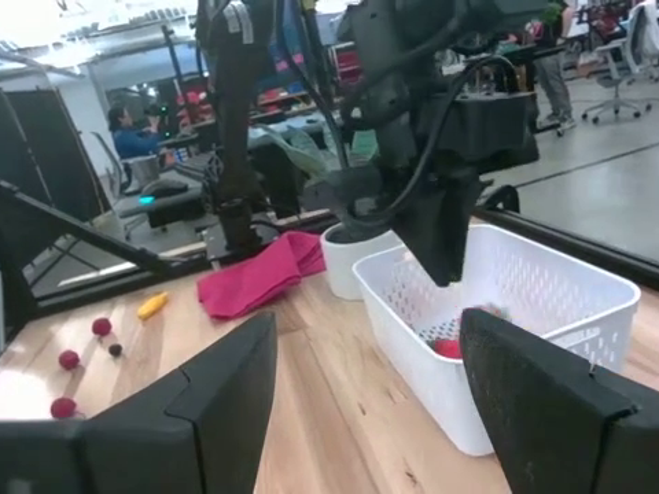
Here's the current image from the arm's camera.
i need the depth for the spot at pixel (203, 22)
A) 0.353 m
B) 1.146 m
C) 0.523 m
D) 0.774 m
C) 0.523 m

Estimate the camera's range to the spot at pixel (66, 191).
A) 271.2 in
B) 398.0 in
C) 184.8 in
C) 184.8 in

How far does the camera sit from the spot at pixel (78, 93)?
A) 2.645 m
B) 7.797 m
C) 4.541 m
C) 4.541 m

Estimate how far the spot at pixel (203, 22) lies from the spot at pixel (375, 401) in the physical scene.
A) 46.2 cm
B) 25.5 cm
A) 46.2 cm

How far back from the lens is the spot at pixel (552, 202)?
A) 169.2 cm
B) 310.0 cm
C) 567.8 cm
B) 310.0 cm

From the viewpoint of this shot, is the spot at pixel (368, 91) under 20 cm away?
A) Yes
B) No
B) No

